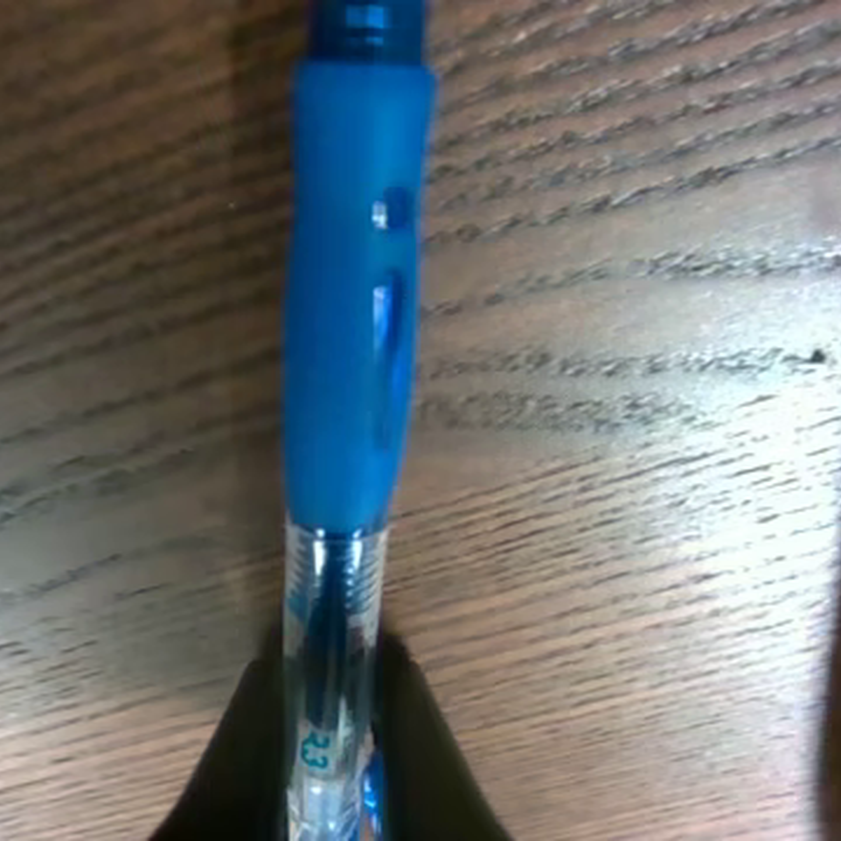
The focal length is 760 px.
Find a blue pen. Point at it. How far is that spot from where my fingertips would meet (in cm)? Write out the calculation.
Where the fingertips would meet: at (337, 696), depth ≈ 9.5 cm
Blue pen: at (363, 82), depth ≈ 5.9 cm
Ahead = object depth − fingertip depth = 5.9 − 9.5 = -3.6 cm
Right of the fingertips ≈ 0.2 cm
Down from the fingertips ≈ -6.1 cm
Distance = √(ahead² + right² + down²) = √((-3.6)² + 0.2² + (-6.1)²) = 7.1 cm
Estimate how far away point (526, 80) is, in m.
0.065
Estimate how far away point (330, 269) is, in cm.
6.6
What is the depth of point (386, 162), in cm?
6.2
